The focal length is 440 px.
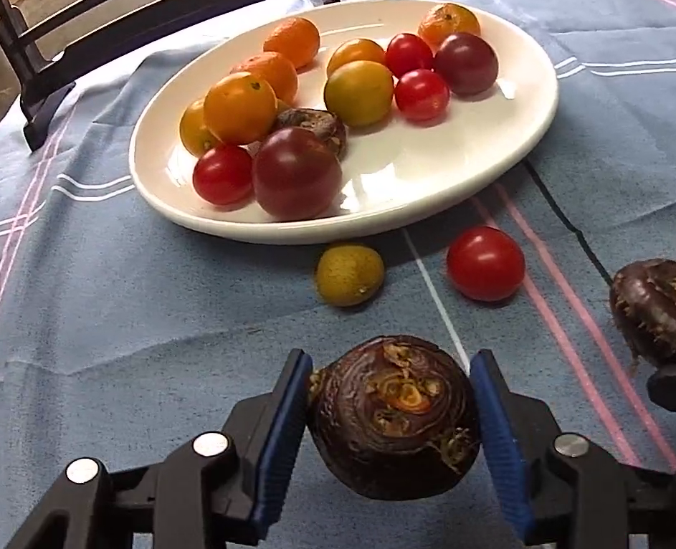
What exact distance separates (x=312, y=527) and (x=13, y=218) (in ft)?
1.055

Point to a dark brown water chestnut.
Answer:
(396,416)

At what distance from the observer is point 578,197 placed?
18.6cm

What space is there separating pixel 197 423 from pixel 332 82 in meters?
0.180

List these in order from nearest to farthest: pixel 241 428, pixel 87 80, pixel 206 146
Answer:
pixel 241 428, pixel 206 146, pixel 87 80

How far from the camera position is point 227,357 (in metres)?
0.174

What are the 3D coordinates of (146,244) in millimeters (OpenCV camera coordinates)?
(-106, -16, 228)

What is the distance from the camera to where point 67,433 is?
0.162 metres

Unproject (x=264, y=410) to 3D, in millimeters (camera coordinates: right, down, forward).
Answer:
(-16, 29, 92)

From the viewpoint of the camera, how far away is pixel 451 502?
12.3cm

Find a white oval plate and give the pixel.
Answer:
(468, 173)

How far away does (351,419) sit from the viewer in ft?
0.320

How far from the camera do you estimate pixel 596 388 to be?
13.4 cm

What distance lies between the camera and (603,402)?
13.0 cm

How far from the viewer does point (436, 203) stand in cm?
16.0

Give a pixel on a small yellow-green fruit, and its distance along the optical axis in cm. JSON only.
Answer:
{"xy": [348, 274], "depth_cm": 16.4}

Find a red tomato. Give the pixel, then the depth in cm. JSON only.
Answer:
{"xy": [484, 262], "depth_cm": 15.3}

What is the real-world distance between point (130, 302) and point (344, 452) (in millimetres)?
153

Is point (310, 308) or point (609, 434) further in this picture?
point (310, 308)

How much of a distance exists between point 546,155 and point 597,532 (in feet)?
0.630

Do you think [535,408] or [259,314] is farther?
[259,314]
